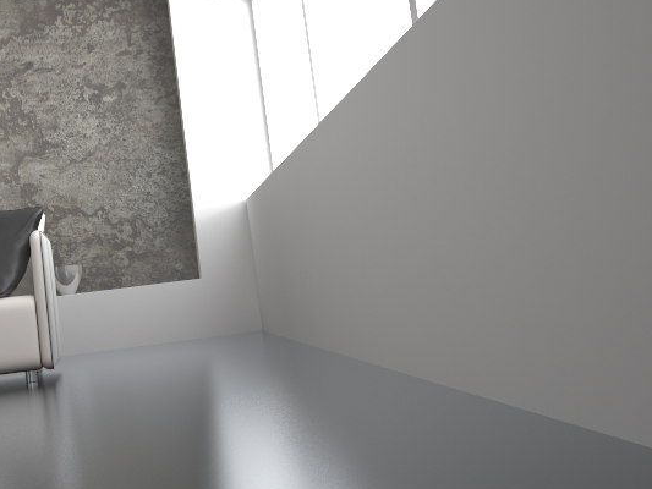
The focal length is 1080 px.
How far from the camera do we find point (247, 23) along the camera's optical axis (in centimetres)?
728

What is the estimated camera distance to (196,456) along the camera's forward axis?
2052 mm

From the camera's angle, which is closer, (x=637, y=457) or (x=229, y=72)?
(x=637, y=457)

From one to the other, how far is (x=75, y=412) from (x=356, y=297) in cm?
107

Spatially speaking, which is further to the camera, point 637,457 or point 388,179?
point 388,179

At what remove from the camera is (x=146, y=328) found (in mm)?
7076

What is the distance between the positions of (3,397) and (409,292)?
72.4 inches

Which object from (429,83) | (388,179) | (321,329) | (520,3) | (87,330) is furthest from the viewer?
(87,330)

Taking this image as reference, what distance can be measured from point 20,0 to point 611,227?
6433mm

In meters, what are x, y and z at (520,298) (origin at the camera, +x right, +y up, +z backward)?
(0.37, -0.10, -2.11)

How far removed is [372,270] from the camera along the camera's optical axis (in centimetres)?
343

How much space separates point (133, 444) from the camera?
2.32 meters

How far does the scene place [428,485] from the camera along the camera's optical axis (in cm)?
155

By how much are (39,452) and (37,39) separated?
5492 millimetres

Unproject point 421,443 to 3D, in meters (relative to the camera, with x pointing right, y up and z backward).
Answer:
(0.16, -0.34, -1.92)

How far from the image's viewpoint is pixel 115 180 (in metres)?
7.36

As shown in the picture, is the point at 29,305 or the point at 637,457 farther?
the point at 29,305

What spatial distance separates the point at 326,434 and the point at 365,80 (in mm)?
1332

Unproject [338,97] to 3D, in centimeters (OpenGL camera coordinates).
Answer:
(6, 72, -521)

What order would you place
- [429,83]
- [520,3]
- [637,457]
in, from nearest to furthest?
[637,457], [520,3], [429,83]

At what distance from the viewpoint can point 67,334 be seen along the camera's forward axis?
6.99m

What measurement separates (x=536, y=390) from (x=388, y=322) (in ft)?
4.01

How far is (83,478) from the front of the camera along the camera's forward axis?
1942 mm
